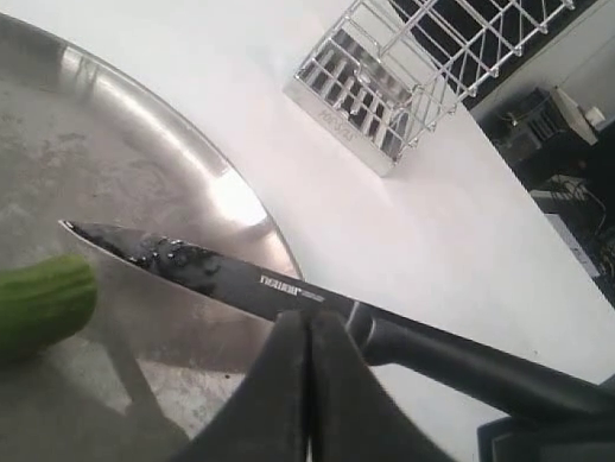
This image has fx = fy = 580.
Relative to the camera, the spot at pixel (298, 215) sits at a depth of 325 millimeters.
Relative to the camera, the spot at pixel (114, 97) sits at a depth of 272 millimeters.
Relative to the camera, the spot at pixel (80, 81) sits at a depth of 264 millimeters.
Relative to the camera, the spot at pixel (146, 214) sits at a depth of 250 millimeters.
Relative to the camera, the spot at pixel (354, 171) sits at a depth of 398 millimeters.
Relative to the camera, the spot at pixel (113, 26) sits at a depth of 318 millimeters.
